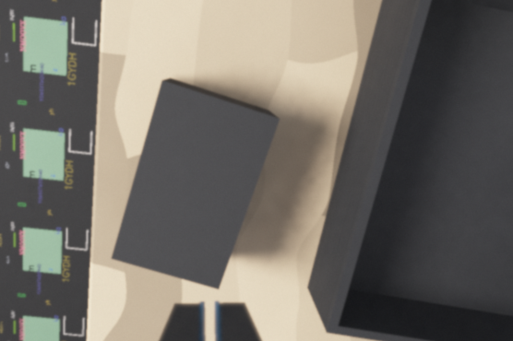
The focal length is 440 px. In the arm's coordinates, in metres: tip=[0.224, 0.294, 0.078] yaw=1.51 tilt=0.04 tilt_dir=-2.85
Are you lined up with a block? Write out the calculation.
Block: pixel (194, 182)
Where the gripper would land: (211, 200)
Gap right in the image ≈ -0.009 m
Gap up in the image ≈ 0.008 m
Image right, in the arm's axes = (cos(yaw), sin(yaw)) = (cos(1.51), sin(1.51)) = (0.061, 0.998)
Image up, in the arm's axes = (-sin(yaw), cos(yaw)) = (-0.998, 0.061)
Move = gap right * image right + gap up * image up = -0.009 * (0.061, 0.998) + 0.008 * (-0.998, 0.061) = (-0.009, -0.008) m
Target = tip + move = (0.224, 0.294) + (-0.009, -0.008) = (0.215, 0.286) m
Length of the move = sqrt((-0.009)^2 + (-0.008)^2) = 0.012 m
Lined up (within 0.02 m)? 0.012 < 0.02, so yes
